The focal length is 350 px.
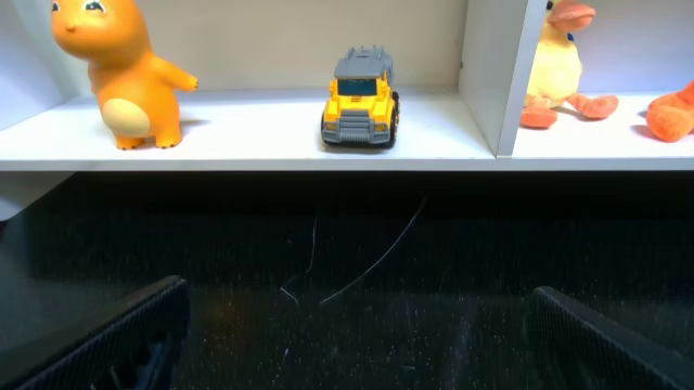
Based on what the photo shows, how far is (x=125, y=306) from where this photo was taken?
0.08 metres

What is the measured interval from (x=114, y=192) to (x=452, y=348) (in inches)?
17.24

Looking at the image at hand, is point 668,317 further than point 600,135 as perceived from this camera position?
No

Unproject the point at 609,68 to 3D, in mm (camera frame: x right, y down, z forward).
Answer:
(310, -146, 399)

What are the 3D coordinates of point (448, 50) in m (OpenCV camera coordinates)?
(0.131, -0.175, 0.420)

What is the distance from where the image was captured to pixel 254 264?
0.33 meters

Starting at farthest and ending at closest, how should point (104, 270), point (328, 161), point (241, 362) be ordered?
point (104, 270), point (328, 161), point (241, 362)

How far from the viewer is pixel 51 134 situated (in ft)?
1.26

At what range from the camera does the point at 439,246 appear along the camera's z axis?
336 millimetres

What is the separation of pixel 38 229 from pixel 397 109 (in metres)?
0.42

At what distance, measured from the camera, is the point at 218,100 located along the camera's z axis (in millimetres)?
449

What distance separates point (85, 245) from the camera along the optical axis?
365mm

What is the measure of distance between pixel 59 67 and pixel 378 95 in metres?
0.46

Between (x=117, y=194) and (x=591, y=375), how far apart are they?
506mm

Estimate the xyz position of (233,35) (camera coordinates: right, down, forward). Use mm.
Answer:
(-131, -200, 435)

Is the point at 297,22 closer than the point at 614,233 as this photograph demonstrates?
No

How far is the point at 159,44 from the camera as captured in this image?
0.45 m

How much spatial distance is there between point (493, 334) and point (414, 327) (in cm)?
5.7

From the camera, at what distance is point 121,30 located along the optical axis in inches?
10.58

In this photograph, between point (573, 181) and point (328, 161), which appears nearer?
point (328, 161)

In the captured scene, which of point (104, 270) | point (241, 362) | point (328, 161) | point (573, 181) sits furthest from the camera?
point (573, 181)

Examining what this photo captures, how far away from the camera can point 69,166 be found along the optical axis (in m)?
0.33

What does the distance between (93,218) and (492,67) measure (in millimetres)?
451
